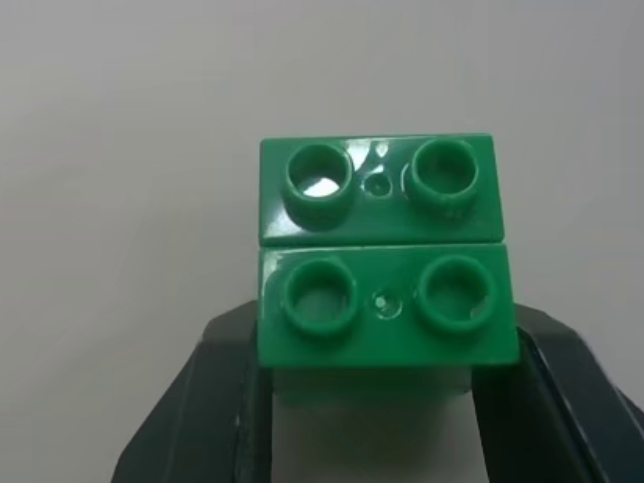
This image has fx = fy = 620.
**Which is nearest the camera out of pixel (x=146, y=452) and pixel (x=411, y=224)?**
Pixel (x=146, y=452).

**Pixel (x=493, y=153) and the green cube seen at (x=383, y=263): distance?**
2.3 cm.

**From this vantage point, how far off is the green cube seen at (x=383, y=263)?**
8.0 cm.

